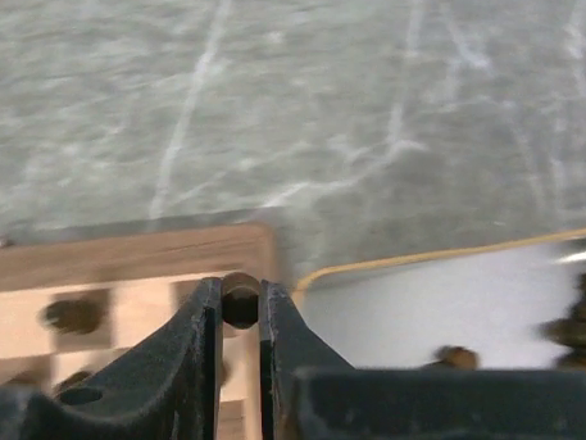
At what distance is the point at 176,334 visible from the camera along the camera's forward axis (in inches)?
4.16

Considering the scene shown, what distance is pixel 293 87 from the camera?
32.6 cm

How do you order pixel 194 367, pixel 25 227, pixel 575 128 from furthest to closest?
pixel 575 128 > pixel 25 227 > pixel 194 367

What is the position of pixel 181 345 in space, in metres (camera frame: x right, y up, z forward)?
(-0.020, -0.022, 0.098)

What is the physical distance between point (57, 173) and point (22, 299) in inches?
3.00

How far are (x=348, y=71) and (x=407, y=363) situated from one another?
0.554 feet

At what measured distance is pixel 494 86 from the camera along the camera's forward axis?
0.332 m

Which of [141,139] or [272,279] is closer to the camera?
[272,279]

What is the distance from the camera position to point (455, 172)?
1.054 ft

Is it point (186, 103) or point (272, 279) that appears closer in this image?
point (272, 279)

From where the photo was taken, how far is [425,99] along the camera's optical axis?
0.328 metres

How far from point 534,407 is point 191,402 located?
0.216ft

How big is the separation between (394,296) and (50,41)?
0.249 m

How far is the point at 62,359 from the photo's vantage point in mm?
269

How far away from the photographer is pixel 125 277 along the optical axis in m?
0.277

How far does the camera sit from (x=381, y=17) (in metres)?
0.336

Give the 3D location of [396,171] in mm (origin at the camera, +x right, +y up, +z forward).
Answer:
(58, 28, 320)

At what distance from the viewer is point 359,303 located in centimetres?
30.3

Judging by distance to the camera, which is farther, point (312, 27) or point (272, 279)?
point (312, 27)

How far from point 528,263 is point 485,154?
0.216 feet

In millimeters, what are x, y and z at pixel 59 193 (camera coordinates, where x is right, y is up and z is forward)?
(-132, 15, 308)

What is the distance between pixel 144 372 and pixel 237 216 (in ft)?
0.745

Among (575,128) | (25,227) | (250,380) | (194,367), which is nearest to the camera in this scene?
(194,367)
